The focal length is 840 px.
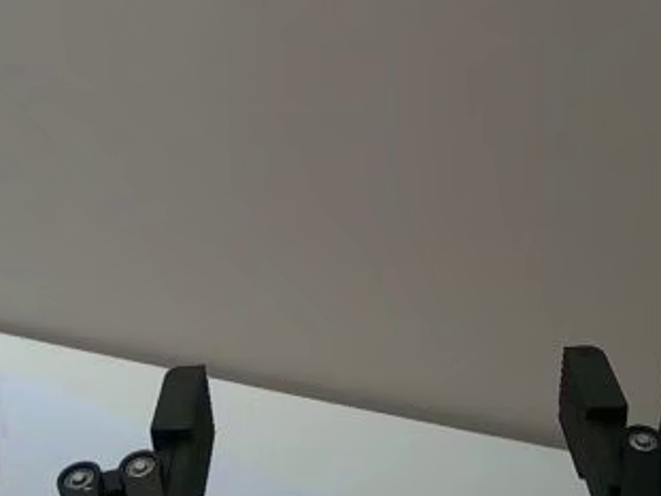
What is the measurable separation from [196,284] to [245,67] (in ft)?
0.460

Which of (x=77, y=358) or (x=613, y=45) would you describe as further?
(x=77, y=358)

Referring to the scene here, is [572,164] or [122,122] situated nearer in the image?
[572,164]

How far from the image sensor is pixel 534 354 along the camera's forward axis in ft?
1.455

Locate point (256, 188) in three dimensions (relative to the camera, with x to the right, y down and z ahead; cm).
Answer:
(-3.9, -3.2, 44.9)

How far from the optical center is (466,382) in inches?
18.36

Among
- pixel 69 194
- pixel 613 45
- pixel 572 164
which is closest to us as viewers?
pixel 613 45

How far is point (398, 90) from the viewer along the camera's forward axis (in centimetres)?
39.6

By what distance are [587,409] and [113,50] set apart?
0.352 meters

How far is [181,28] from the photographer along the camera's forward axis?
41.7 cm

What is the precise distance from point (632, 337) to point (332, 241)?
161 millimetres

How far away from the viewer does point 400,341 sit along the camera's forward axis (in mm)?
467

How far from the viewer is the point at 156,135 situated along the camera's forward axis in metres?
0.454

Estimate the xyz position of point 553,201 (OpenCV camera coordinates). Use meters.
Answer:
(0.107, -0.023, 0.397)

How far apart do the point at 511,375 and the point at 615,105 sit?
0.162 metres

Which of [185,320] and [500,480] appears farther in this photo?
[185,320]

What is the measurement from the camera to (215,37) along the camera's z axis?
413mm

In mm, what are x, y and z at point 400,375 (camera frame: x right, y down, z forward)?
(40, 71, 478)

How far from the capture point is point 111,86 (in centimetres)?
44.8

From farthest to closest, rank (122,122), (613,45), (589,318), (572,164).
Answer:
(122,122)
(589,318)
(572,164)
(613,45)

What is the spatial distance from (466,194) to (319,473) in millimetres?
164

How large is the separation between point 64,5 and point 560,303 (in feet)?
0.980

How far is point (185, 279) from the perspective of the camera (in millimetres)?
495
